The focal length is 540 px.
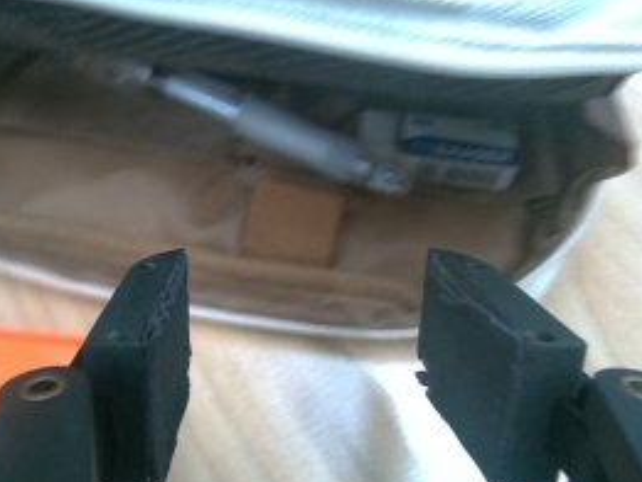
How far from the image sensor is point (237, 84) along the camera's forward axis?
0.575 feet

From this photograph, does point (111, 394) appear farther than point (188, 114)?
No

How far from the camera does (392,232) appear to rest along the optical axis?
15.4 centimetres

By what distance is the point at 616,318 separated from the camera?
0.486 feet

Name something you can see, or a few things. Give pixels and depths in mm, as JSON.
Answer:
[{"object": "pen", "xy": [269, 119], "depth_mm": 158}]

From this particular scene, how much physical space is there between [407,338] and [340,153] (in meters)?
0.053

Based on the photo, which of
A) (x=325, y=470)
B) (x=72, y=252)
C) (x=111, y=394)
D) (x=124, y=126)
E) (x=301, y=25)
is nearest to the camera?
(x=111, y=394)

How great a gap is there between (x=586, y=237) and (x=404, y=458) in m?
0.083

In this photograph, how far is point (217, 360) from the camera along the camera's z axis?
13.9 cm

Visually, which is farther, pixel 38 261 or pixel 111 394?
pixel 38 261

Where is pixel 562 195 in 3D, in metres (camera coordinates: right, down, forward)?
(0.064, -0.012, 0.152)

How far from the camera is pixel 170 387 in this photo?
0.079m

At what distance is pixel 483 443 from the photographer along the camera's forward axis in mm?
82

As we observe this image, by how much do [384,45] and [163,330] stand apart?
0.213 feet

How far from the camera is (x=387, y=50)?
0.101 m

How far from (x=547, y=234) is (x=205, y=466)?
0.106 meters

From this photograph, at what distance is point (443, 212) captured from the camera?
0.158 m

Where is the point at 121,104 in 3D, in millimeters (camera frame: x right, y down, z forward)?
(-67, -46, 174)
